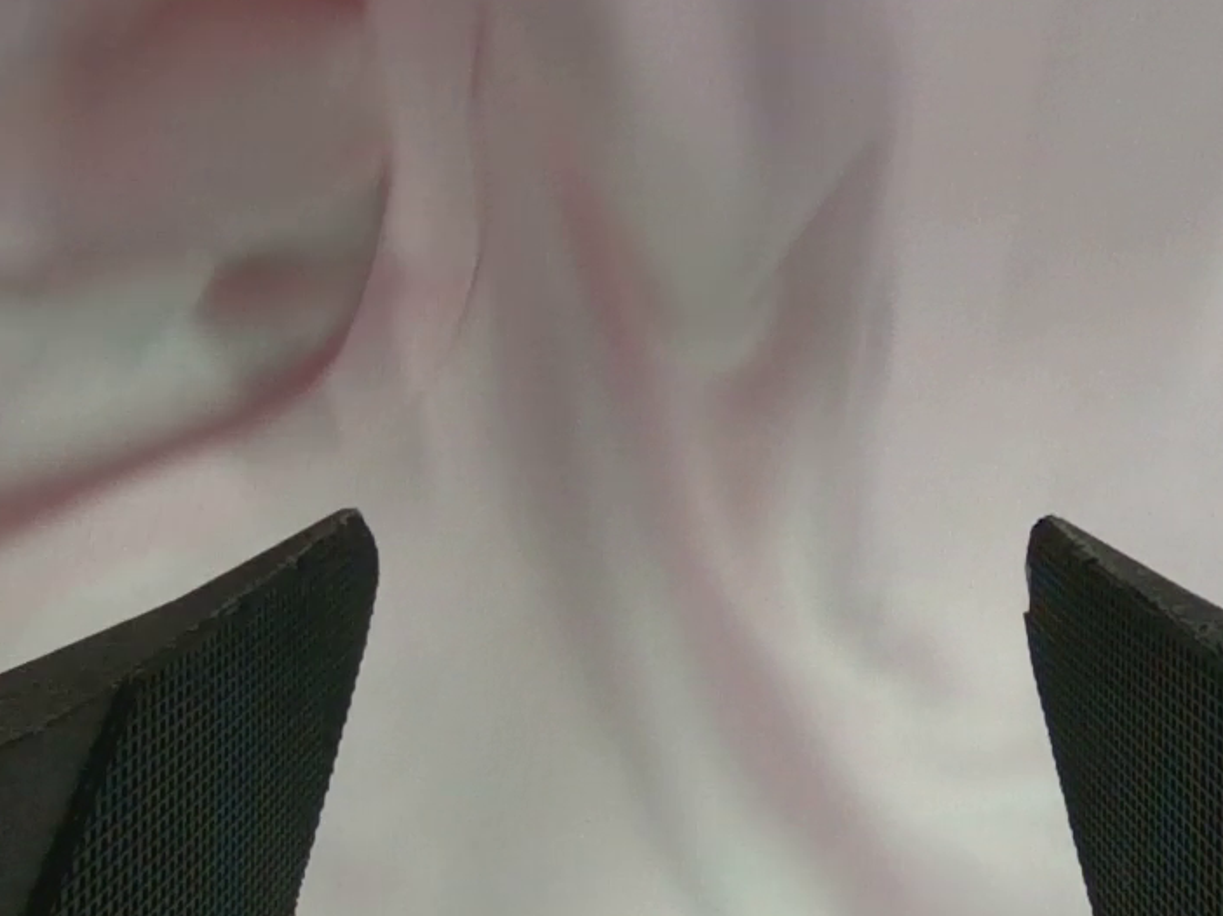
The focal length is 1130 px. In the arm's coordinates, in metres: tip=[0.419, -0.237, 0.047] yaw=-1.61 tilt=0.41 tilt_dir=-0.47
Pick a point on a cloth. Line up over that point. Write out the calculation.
Cloth: pixel (715, 171)
Where the gripper would land: (662, 408)
Gap right in the image ≈ 0.008 m
Gap up in the image ≈ 0.038 m
Image right, in the arm's axes = (cos(yaw), sin(yaw)) = (cos(-1.61), sin(-1.61)) = (-0.039, -0.999)
Image up, in the arm's axes = (-sin(yaw), cos(yaw)) = (0.999, -0.039)
Move = gap right × image right + gap up × image up = 0.008 × (-0.039, -0.999) + 0.038 × (0.999, -0.039) = (0.038, -0.009) m
Goal = tip + move = (0.419, -0.237) + (0.038, -0.009) = (0.457, -0.246) m
Length of the move = √(0.038² + (-0.009)²) = 0.039 m
Lined up before the move (within 0.02 m)? 0.039 ≥ 0.02, so no
